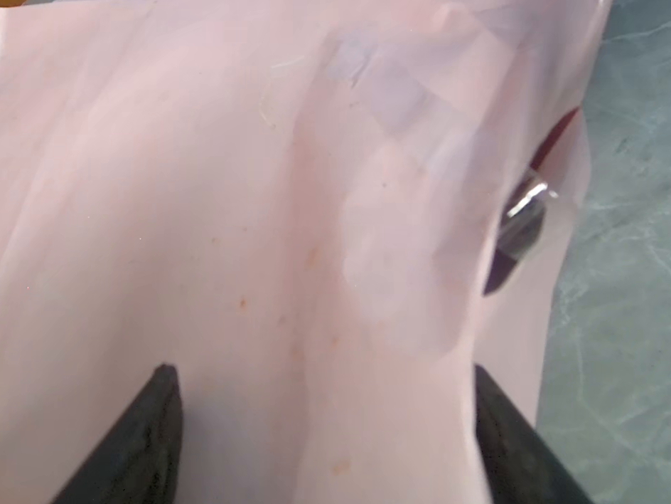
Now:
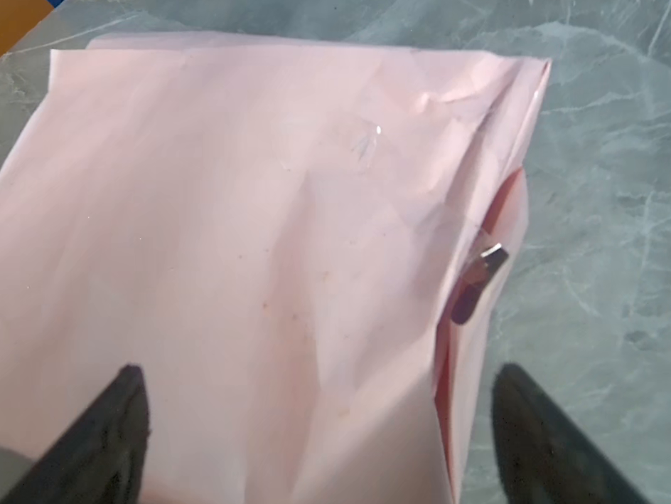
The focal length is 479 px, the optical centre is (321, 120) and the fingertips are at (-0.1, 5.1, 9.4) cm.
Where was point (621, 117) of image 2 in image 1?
out of view
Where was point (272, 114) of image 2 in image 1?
[252, 58]
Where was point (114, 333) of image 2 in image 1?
[60, 348]
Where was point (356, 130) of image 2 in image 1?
[358, 62]
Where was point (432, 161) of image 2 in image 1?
[459, 87]
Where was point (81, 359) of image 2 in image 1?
[20, 383]
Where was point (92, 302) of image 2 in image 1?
[36, 309]
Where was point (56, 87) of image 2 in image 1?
[5, 52]
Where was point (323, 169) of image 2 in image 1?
[315, 116]
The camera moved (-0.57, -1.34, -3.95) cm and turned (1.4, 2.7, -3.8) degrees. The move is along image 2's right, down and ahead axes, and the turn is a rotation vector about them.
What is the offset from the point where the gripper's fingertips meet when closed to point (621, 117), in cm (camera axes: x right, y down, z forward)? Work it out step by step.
In image 1: out of view, so can't triangulate
Estimated depth ≈ 22.0 cm
Right of the camera = (x - centre x) * depth / focal length = (621 - 321) * 22.0 / 479 = 13.8 cm
Down from the camera = (y - centre y) * depth / focal length = (117 - 120) * 22.0 / 479 = -0.1 cm
Offset = (right, down, depth) - fingertips = (13.8, -0.1, 22.0) - (-0.1, 5.1, 9.4) = (13.9, -5.2, 12.6) cm
Between the fingers? no
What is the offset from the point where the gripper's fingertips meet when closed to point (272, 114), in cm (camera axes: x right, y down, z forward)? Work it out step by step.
In image 1: (252, 58)
Lens distortion: small
Corrected for the turn = (252, 58) rotated by (-1.4, -2.7, 3.8) degrees = (233, 64)
Shift in y = 64 - 114 = -50 px
Pixels from centre = 64 - 120 = -56 px
Depth = (focal length * move down - pixels from centre * move ahead) / shift = (479 * (-1.34) - (-56) * (-3.95)) / (-50) = (-641.86 - 221.2) / (-50) = -863.06 / (-50) = 17.3 cm
Right of the camera = (x - centre x) * depth / focal length = (272 - 321) * 17.3 / 479 = -1.8 cm
Down from the camera = (y - centre y) * depth / focal length = (114 - 120) * 17.3 / 479 = -0.2 cm
Offset = (right, down, depth) - fingertips = (-1.8, -0.2, 17.3) - (-0.1, 5.1, 9.4) = (-1.7, -5.3, 7.9) cm
Between the fingers? no
